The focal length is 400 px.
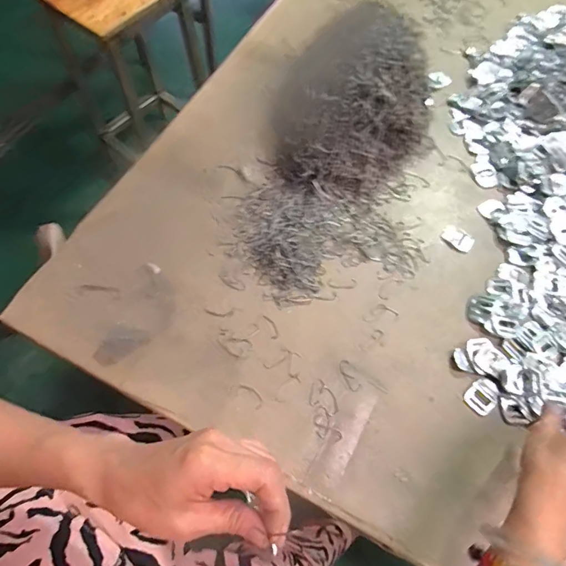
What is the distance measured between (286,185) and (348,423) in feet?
1.033

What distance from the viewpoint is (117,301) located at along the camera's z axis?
0.471 m

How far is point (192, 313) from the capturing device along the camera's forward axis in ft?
1.543

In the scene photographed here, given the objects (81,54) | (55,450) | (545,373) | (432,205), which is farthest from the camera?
(81,54)

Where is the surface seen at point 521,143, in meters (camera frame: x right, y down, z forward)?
(0.345, -0.201, 0.581)

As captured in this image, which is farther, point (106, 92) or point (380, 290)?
point (106, 92)

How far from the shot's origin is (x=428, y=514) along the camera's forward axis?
1.306 feet

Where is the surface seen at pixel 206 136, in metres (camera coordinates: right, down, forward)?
(-0.110, -0.210, 0.576)

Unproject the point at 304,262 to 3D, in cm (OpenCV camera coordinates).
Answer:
(2.7, -2.6, 49.3)

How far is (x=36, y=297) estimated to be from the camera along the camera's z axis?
0.465m

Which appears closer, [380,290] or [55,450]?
[55,450]

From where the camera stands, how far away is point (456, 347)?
0.462 meters

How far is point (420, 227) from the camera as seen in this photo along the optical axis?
1.761ft

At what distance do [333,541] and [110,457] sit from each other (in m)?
0.798

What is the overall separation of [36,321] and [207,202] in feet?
0.806

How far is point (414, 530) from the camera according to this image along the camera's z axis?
0.389 metres

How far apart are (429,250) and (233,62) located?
1.419 ft

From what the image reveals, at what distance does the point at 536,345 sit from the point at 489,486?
6.49 inches

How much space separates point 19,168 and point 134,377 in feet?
4.460

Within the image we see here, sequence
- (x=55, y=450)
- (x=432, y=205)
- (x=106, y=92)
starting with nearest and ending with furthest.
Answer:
(x=55, y=450) < (x=432, y=205) < (x=106, y=92)

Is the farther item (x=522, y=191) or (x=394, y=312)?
(x=522, y=191)

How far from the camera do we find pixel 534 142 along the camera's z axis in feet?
1.898

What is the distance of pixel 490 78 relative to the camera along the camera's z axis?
651mm
